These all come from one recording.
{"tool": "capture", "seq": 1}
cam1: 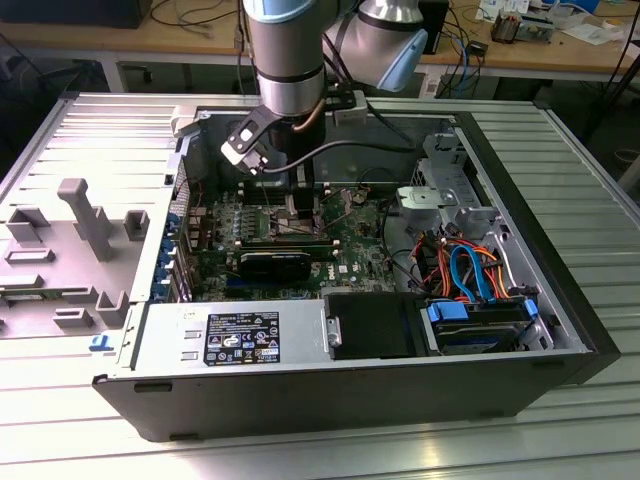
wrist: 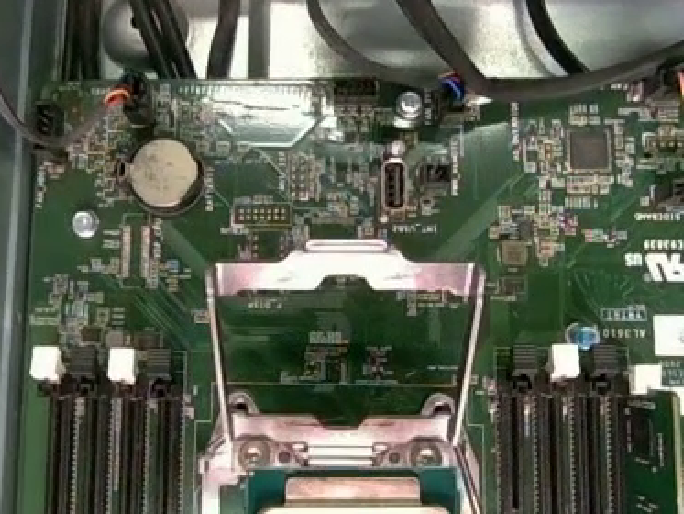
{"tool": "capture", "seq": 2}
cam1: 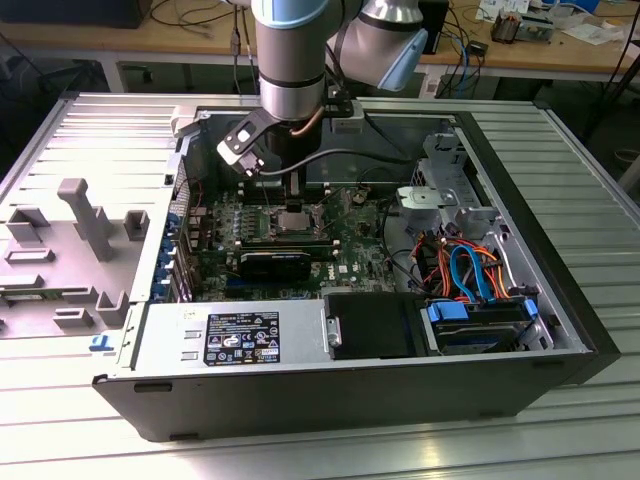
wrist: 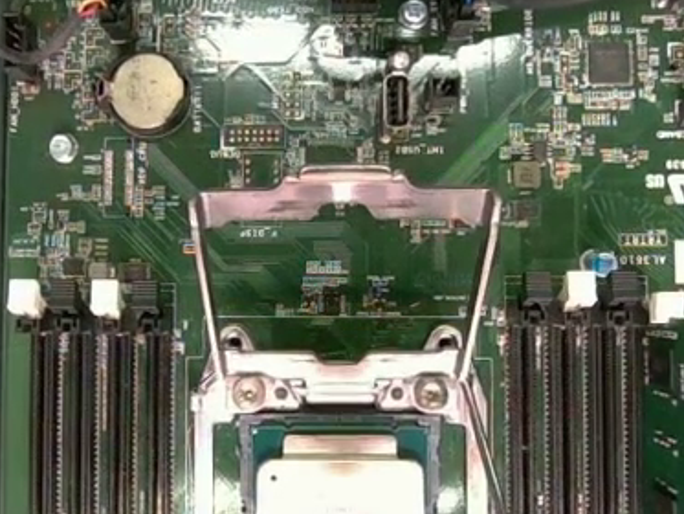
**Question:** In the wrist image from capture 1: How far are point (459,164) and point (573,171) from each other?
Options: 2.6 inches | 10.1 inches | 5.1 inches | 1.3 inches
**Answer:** 1.3 inches

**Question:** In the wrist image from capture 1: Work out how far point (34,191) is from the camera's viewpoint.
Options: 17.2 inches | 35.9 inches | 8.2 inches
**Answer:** 8.2 inches

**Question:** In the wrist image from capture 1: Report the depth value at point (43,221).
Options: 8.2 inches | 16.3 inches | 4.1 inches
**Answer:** 8.2 inches

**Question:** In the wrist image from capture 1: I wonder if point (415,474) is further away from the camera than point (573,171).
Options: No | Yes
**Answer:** No

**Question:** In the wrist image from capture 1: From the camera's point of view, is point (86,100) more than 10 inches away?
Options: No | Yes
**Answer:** No

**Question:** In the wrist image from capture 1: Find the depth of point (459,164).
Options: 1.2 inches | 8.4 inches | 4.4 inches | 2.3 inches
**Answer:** 8.4 inches

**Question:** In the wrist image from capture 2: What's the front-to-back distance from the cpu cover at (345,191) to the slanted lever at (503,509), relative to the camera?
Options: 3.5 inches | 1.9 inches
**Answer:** 1.9 inches

